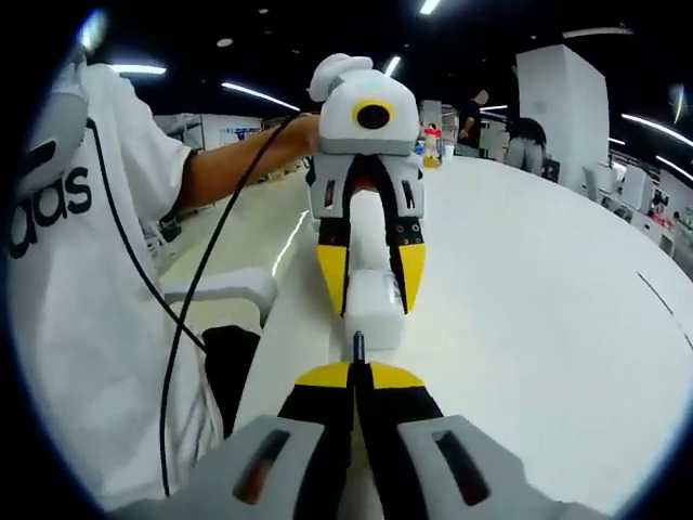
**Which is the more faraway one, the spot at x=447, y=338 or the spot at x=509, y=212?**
The spot at x=509, y=212 sits farther back.

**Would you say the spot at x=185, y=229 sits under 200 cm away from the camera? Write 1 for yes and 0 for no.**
0

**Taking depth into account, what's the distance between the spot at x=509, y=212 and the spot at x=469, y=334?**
roughly 36.0 cm

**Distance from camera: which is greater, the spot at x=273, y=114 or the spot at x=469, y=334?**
It's the spot at x=273, y=114.

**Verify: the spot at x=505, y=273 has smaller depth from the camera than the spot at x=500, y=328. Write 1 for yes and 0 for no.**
0

